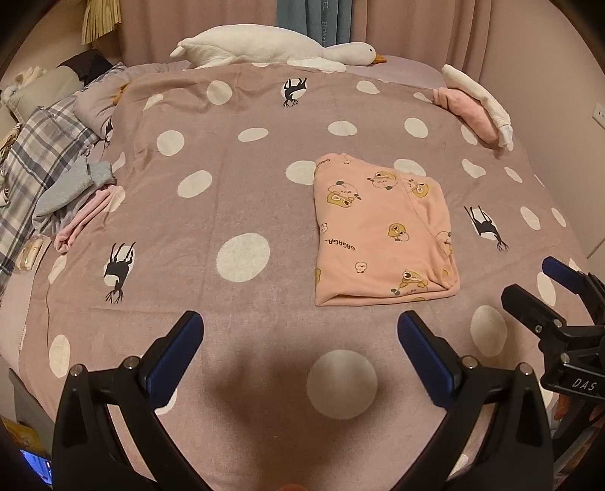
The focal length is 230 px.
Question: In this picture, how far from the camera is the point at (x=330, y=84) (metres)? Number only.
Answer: 0.489

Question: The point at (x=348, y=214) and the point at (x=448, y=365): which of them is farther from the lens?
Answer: point at (x=348, y=214)

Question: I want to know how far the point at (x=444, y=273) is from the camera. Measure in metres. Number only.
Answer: 0.234

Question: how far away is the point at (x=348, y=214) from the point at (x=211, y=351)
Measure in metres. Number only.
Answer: 0.218

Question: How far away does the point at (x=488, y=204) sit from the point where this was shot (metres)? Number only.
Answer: 0.338

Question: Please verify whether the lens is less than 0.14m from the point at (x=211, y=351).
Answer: No

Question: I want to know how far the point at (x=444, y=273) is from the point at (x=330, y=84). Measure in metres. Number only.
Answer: 0.525

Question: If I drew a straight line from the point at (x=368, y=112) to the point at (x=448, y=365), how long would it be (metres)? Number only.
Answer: 0.566

